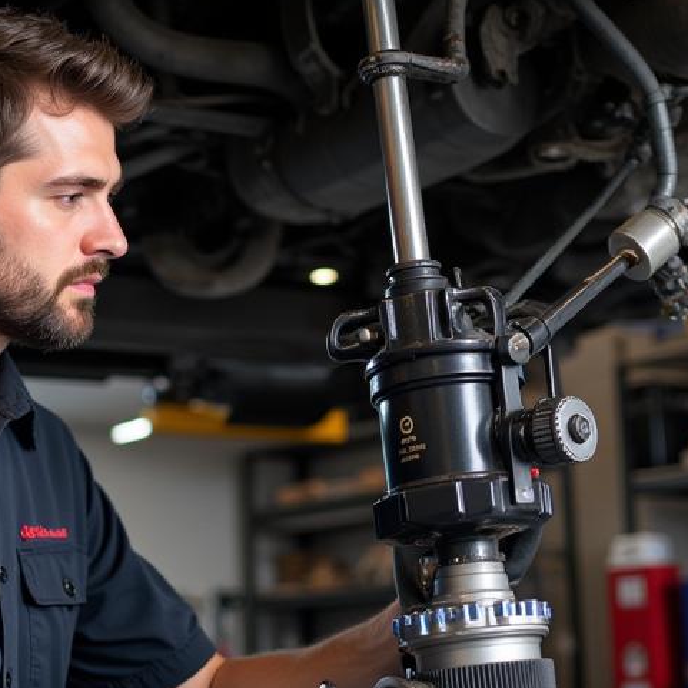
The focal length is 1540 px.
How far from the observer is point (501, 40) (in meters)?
1.76

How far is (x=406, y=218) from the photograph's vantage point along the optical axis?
4.24 feet

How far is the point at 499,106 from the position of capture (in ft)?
5.89

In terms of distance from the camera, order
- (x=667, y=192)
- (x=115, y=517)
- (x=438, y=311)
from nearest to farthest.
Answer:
(x=438, y=311) → (x=667, y=192) → (x=115, y=517)

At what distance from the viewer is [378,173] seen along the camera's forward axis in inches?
72.8

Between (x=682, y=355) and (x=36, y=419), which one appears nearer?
(x=36, y=419)

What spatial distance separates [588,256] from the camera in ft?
8.32

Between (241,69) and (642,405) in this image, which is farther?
(642,405)

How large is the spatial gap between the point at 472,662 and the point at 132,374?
5.80 ft

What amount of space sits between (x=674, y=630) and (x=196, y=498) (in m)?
3.99

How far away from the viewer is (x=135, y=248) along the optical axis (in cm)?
239

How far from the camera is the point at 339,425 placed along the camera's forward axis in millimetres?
8601

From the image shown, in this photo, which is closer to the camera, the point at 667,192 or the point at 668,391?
the point at 667,192

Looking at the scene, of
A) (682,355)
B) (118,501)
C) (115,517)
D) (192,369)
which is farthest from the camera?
(118,501)

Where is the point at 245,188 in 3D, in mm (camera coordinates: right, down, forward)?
(-133, -209, 2056)

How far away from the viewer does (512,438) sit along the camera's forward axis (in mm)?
1229

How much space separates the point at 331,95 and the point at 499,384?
0.70 m

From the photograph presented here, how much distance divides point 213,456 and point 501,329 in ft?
31.8

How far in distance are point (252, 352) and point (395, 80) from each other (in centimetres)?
146

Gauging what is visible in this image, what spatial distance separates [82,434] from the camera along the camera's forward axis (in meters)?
10.3

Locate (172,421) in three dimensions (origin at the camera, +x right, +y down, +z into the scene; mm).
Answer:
(-880, 395, 7884)

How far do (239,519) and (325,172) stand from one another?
9113 millimetres

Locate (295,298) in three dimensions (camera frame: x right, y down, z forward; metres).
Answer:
(-0.09, -0.08, 2.77)
